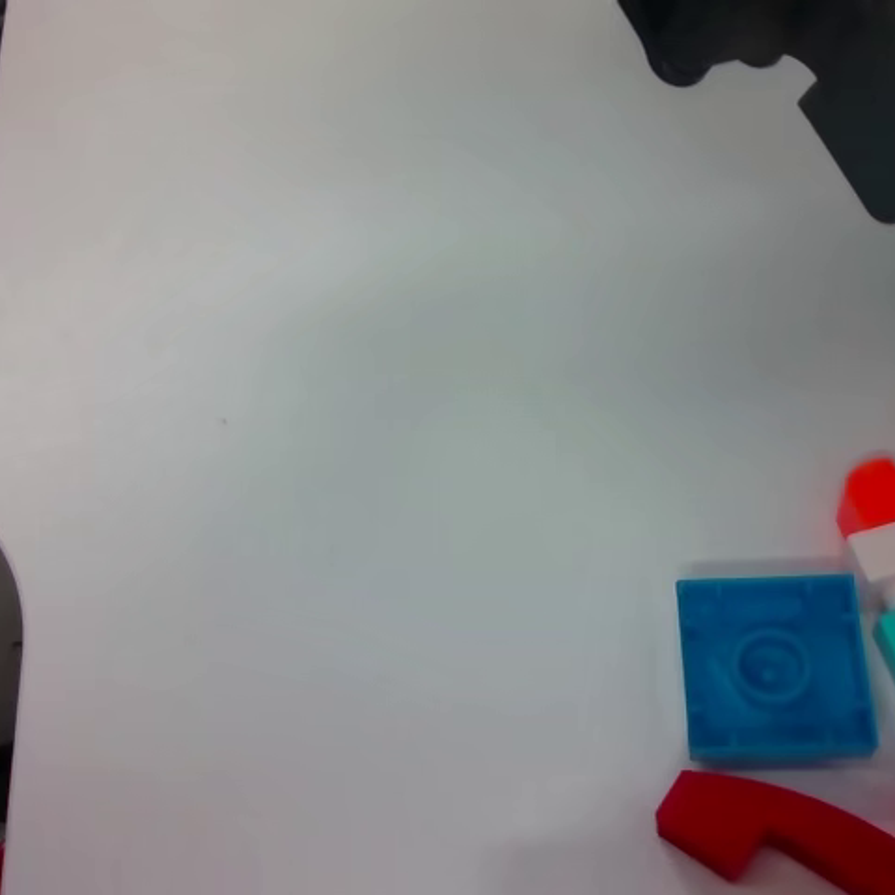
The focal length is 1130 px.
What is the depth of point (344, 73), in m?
0.306
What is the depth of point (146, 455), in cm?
26.2
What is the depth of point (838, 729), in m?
0.196
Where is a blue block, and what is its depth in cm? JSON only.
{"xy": [780, 668], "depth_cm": 20.3}
